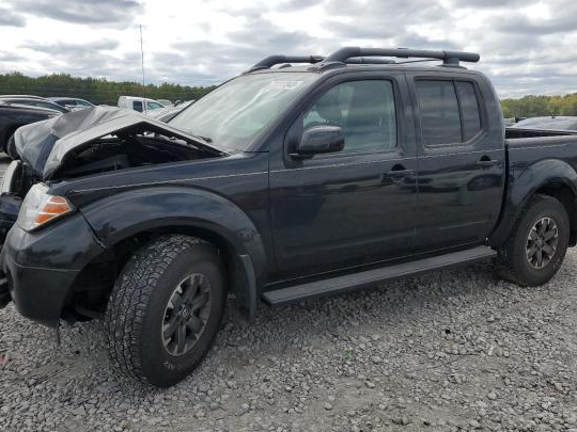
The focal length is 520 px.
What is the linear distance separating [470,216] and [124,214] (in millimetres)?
2682

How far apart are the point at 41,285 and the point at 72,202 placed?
0.45 m

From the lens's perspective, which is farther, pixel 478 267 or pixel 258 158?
pixel 478 267

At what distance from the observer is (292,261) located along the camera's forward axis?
333 centimetres

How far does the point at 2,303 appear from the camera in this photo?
290 centimetres

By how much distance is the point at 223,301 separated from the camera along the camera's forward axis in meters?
3.12

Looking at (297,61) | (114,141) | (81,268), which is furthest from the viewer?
(297,61)

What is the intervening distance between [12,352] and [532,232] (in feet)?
13.6

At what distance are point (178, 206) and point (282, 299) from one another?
34.6 inches

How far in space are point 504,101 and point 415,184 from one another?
6.07ft

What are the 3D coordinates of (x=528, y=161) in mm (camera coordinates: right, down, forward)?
(2023, -460, 4399)

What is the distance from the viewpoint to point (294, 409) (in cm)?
285

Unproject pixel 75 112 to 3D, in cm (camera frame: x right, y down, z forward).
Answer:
(-149, -72, 363)

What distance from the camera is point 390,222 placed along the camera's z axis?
12.0 feet

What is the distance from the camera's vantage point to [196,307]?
9.82ft

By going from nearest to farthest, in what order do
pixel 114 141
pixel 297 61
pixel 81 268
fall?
pixel 81 268 < pixel 114 141 < pixel 297 61

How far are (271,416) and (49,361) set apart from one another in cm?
146

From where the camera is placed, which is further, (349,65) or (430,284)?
(430,284)

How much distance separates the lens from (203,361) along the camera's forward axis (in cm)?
324

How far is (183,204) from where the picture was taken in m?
2.84

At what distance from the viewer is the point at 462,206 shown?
4.02m

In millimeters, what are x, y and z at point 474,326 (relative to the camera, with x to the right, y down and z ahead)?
(1386, 825, 3886)

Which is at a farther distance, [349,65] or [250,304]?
[349,65]
